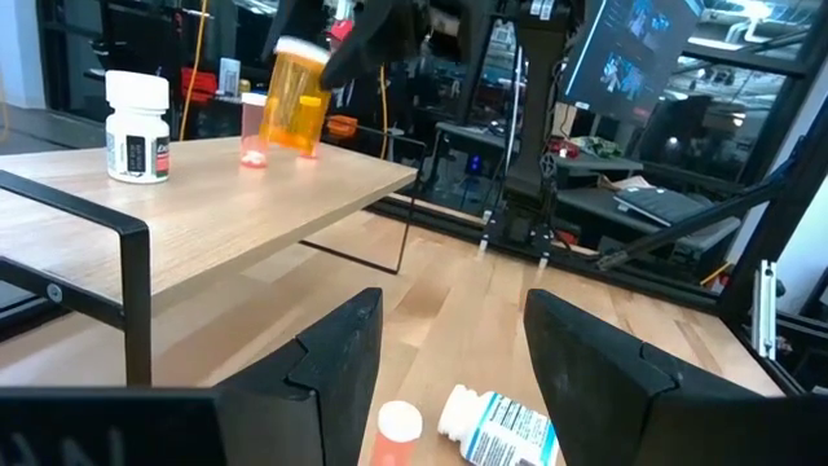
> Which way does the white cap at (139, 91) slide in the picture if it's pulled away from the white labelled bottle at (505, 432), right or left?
left
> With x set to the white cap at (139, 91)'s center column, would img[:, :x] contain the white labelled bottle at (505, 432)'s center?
no
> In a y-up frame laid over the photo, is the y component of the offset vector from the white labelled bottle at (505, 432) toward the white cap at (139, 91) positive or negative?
positive
